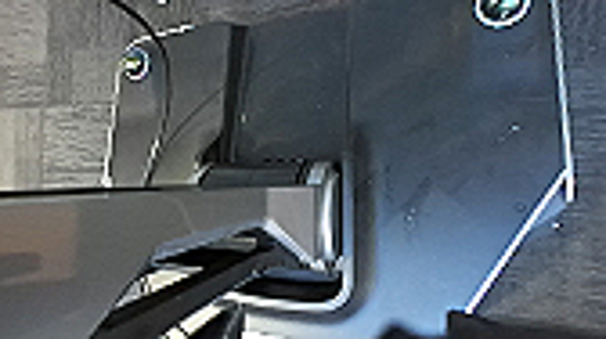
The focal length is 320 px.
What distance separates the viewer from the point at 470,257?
0.346m

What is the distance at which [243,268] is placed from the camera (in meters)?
0.226

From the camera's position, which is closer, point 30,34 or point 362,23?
point 362,23

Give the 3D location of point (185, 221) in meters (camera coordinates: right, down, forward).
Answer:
(-0.054, 0.025, 0.157)

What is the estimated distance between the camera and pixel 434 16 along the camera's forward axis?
39.4 cm

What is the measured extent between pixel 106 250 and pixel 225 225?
0.079m

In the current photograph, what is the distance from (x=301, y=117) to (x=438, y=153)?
0.195 metres

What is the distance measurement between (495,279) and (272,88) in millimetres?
394

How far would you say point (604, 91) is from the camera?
350 mm

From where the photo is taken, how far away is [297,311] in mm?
397

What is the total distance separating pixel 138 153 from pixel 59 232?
1.526ft

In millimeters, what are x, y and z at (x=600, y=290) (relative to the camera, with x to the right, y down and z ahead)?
(396, 153, 404)

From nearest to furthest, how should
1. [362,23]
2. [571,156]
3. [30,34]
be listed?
1. [571,156]
2. [362,23]
3. [30,34]

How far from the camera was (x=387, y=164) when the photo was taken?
1.277ft

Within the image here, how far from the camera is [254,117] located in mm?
492

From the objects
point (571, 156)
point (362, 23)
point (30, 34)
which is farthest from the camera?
point (30, 34)

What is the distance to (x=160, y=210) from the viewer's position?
0.142 m

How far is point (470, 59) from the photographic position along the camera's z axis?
374 mm

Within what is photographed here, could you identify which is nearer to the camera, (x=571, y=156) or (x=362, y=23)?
(x=571, y=156)

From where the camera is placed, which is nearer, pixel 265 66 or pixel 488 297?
pixel 488 297

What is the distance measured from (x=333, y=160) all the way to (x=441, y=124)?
0.144 meters

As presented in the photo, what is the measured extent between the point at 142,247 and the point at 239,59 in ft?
1.450

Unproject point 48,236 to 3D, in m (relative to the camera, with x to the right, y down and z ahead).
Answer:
(-0.078, 0.020, 0.099)
